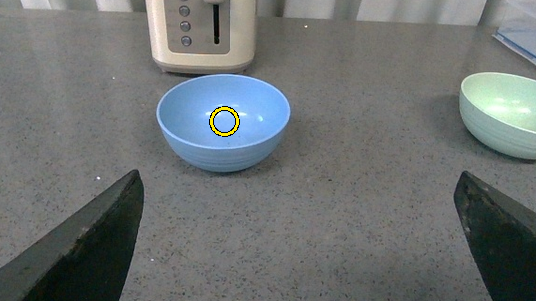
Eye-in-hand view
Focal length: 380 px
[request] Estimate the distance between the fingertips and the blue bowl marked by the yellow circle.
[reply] 34.4 cm
